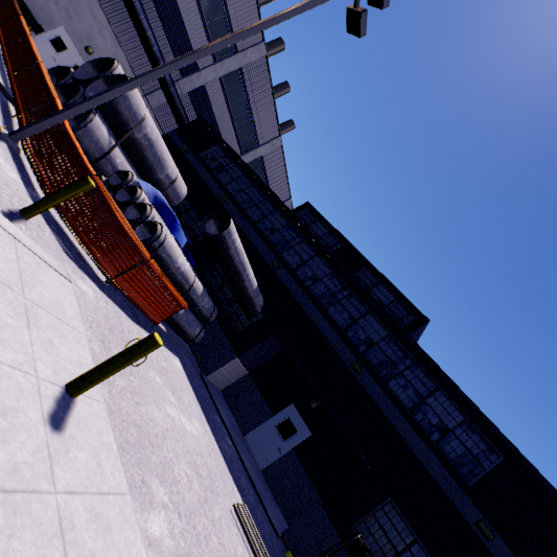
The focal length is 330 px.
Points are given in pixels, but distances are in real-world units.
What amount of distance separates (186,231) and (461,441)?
51.9 ft

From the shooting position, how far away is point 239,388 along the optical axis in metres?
15.2

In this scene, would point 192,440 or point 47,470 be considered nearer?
point 47,470

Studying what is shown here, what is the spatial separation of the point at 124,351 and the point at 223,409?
397 inches

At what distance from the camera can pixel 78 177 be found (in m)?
7.84

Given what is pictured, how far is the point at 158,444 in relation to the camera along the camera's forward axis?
5860mm

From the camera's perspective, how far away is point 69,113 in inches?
314

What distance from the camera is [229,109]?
28.5m

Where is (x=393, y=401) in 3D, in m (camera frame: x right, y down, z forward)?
(4.18, 4.49, 11.95)

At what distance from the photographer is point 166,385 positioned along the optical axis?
8341 millimetres

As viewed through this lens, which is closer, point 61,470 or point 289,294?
point 61,470

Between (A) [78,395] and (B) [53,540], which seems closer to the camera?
(B) [53,540]

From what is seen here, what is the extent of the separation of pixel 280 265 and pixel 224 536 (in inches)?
444

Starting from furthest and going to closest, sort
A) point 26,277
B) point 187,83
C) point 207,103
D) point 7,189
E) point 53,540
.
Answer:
1. point 207,103
2. point 187,83
3. point 7,189
4. point 26,277
5. point 53,540

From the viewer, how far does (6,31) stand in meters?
13.6

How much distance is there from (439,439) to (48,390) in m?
11.8

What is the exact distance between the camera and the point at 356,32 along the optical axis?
10.3m

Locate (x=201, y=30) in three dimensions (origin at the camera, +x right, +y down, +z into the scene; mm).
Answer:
(-5316, -17085, 23734)

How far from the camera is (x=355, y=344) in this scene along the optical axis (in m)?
13.5

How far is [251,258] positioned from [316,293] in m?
3.79

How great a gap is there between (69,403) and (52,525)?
4.67ft

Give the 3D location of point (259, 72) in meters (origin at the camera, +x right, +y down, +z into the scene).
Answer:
(-1.49, -16.68, 27.77)

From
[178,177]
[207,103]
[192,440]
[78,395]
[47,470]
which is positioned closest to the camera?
[47,470]
